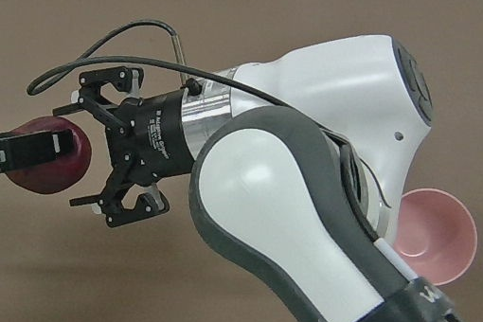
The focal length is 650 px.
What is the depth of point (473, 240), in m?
0.825
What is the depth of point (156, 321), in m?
0.852
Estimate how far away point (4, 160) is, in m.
0.538
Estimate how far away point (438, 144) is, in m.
0.890
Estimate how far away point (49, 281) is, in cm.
85.5
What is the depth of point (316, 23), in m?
0.914
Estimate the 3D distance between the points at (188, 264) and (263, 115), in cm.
48.4
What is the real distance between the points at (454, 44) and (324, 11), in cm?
18.4
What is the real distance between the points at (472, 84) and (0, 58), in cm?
65.3
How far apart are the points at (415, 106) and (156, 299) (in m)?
0.496
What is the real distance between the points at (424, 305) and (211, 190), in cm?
13.4
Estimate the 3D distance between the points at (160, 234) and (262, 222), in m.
0.494
